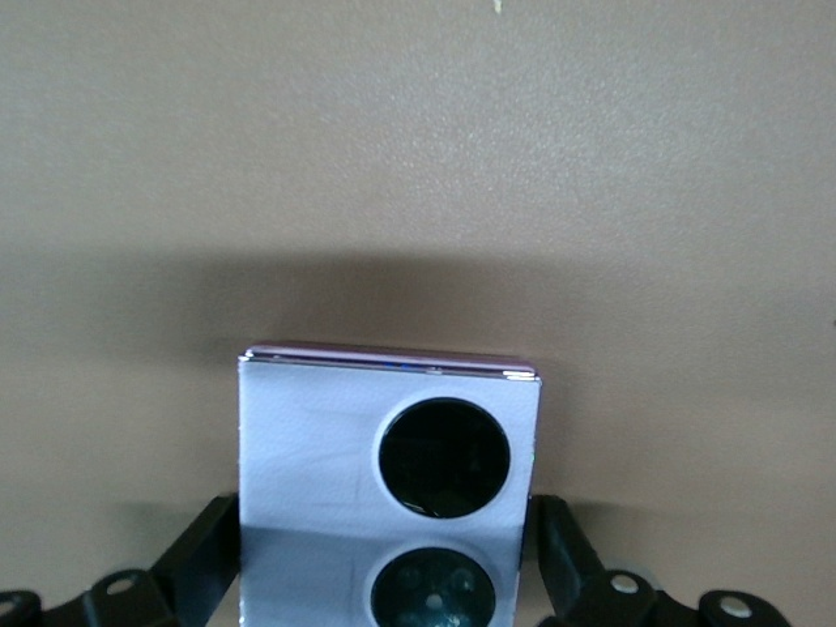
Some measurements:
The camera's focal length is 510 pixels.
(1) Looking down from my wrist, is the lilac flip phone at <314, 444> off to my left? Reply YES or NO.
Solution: YES
